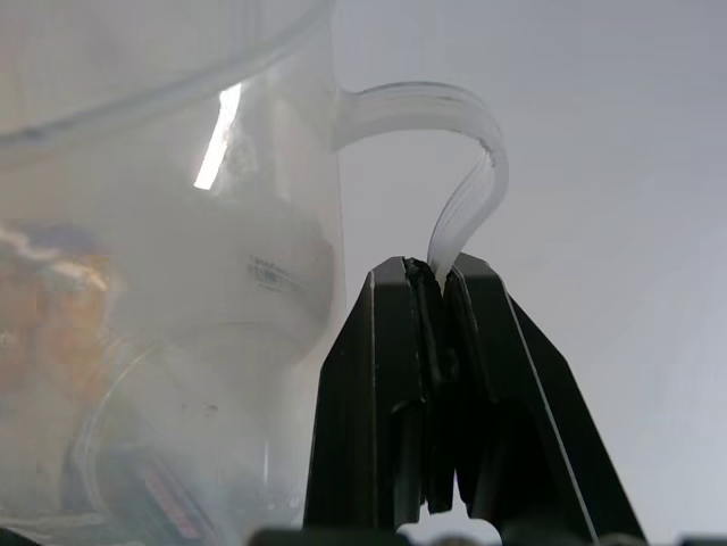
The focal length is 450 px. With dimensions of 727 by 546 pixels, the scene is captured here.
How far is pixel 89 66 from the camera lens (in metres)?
0.141

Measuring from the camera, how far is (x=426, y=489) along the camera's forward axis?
65 mm

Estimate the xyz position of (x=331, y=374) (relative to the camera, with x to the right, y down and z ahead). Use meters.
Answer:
(-0.004, 0.014, 0.060)

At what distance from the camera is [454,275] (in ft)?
0.234

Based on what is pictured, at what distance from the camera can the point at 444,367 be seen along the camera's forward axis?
6.4 cm

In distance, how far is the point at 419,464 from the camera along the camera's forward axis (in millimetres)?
60

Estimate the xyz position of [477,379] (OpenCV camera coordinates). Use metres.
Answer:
(0.015, 0.015, 0.059)

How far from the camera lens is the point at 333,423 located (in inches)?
2.20

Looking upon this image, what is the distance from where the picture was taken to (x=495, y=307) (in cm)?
6.6

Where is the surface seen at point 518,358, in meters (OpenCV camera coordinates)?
(0.021, 0.012, 0.060)

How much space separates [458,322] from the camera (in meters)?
0.067

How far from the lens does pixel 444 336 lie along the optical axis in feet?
0.221
